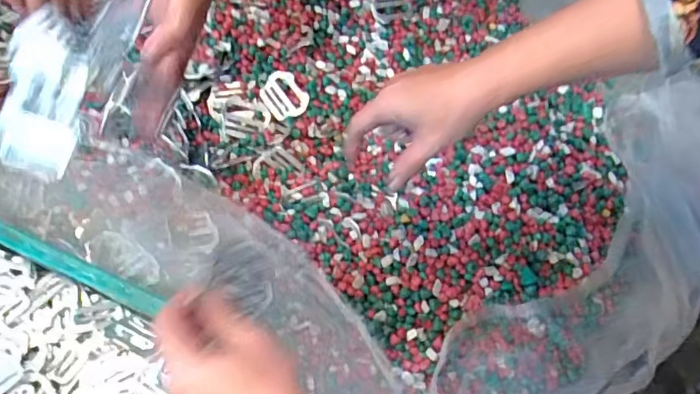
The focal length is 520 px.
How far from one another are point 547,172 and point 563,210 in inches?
1.88

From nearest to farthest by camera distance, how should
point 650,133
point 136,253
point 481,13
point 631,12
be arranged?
point 631,12
point 136,253
point 650,133
point 481,13

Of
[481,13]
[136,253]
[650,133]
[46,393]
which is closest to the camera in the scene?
[46,393]

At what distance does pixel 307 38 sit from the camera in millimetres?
680

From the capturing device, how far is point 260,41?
25.90 inches

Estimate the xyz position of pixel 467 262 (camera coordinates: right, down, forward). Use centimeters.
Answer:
(12.6, 7.0, 55.5)

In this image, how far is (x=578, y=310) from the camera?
0.582 m

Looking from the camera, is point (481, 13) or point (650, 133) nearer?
point (650, 133)

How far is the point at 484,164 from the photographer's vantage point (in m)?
0.591

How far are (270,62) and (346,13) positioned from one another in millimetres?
133

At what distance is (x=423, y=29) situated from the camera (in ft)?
2.326

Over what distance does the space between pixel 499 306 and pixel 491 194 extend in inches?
4.78

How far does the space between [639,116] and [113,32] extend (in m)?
0.603

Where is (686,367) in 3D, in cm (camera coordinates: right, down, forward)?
(40.1, 20.4, 61.7)

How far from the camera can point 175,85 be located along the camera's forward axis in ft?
1.273

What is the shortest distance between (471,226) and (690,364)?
0.326 metres

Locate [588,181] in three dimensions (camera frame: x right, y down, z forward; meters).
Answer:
(0.289, -0.019, 0.627)

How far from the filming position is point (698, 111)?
62.2 centimetres

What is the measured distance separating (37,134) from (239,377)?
24.8cm

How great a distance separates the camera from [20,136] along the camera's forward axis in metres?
0.393

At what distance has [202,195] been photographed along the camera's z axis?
1.875 feet

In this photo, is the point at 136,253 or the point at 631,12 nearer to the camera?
the point at 631,12
